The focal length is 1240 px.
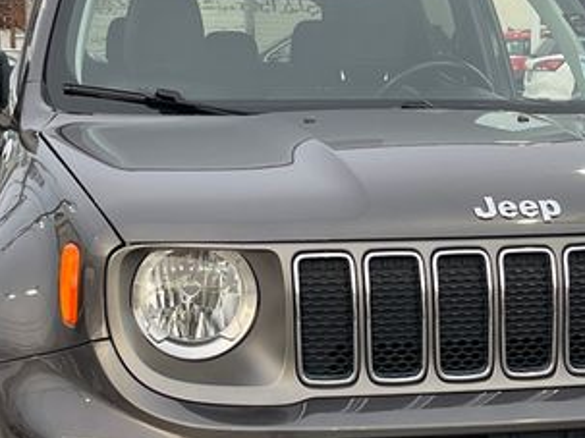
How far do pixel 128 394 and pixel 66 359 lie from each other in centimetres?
16

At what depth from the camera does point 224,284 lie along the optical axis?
225 centimetres

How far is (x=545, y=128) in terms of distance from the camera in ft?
9.71

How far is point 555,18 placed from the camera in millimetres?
3939

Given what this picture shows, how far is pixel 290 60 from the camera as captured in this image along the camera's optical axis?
11.4 ft

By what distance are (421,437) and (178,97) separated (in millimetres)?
1428

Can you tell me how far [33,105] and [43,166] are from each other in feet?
2.00

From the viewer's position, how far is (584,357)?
228cm

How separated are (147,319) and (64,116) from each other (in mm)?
1075

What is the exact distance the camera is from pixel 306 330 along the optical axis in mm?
2200

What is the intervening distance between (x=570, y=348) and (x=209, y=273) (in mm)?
682

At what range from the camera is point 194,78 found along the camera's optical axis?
340cm

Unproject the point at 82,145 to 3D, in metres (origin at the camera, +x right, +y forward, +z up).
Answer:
(-0.46, 2.79, 0.16)

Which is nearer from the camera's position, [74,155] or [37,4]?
[74,155]

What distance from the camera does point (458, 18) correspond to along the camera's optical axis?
152 inches

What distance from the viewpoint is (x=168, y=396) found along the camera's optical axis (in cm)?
216

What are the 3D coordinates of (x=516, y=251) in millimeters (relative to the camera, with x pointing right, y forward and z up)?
(412, 2259, -60)

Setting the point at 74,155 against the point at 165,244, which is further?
the point at 74,155

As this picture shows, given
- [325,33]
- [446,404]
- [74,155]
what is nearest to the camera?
[446,404]

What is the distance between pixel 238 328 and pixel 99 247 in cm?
28

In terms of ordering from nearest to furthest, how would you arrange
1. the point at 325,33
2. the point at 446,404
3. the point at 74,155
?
the point at 446,404
the point at 74,155
the point at 325,33

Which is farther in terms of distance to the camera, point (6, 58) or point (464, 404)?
point (6, 58)

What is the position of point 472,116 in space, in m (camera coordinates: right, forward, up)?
(0.45, 3.13, 0.26)
